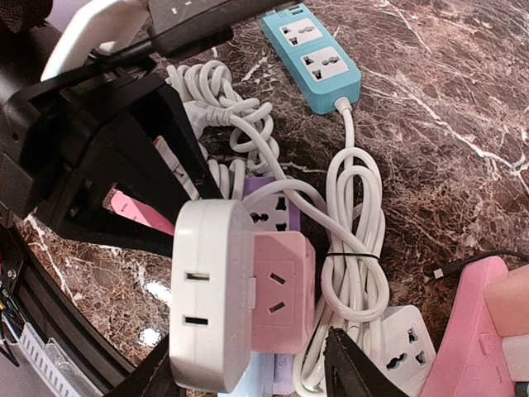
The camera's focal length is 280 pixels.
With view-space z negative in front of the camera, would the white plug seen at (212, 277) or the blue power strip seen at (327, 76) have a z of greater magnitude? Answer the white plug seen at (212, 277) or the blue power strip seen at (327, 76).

the blue power strip

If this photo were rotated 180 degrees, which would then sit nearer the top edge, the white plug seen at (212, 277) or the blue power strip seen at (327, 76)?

the white plug

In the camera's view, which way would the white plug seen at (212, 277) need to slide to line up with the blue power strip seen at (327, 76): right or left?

right

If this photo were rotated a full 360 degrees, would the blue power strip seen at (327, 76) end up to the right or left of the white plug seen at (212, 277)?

right

